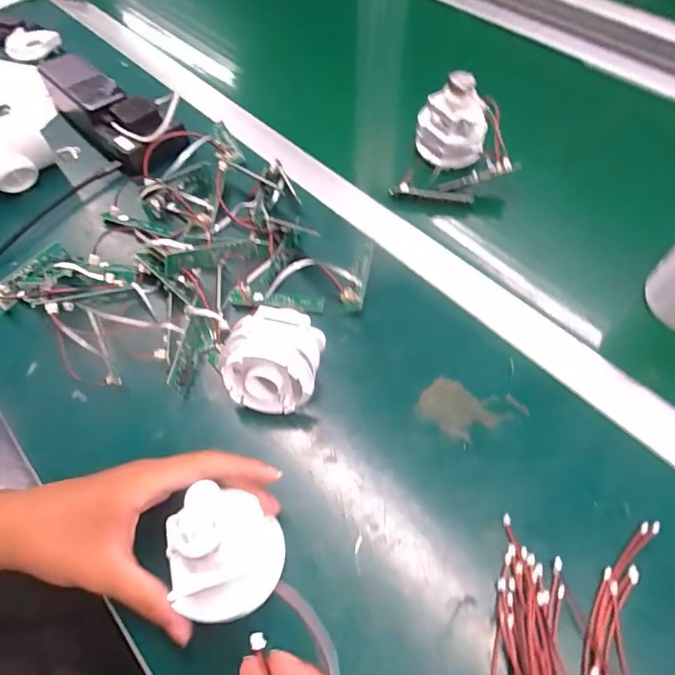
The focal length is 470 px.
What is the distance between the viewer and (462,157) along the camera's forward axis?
1.611 ft

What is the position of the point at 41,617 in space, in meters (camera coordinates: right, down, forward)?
(-0.219, 0.207, 0.348)

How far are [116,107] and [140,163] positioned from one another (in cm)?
7.3

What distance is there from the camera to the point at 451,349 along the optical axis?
0.389 metres

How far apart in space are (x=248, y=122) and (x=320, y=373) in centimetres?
36.0

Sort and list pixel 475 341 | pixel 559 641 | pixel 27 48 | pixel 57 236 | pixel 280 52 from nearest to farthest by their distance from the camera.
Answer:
pixel 559 641 < pixel 475 341 < pixel 57 236 < pixel 27 48 < pixel 280 52

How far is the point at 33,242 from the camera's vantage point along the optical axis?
478 mm

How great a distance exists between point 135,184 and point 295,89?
43.81 inches

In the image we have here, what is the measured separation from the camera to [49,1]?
0.744m

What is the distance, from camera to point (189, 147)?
0.498m

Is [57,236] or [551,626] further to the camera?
[57,236]

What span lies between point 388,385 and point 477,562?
0.140 metres

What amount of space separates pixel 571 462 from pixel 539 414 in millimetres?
40

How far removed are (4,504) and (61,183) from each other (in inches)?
14.65

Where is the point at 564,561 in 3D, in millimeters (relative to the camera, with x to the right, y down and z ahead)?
(146, 144, 303)

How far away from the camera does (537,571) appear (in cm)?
30.1

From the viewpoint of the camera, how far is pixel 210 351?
0.403m

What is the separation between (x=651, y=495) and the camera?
1.060ft

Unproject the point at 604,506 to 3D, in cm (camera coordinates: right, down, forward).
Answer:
(18.2, 11.5, 32.1)

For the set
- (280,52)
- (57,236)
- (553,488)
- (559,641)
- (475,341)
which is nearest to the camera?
(559,641)

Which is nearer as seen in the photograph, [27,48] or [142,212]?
[142,212]

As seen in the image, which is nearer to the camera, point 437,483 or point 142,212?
point 437,483

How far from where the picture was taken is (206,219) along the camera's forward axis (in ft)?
1.538
